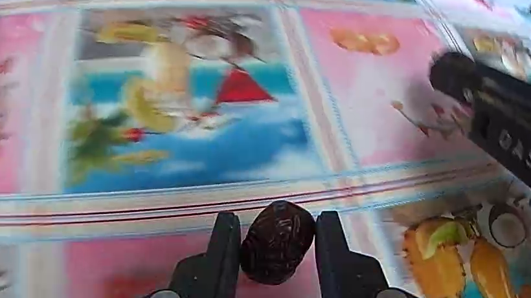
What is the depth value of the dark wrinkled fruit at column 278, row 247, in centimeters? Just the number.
11.6

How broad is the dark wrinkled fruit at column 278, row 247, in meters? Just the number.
0.020

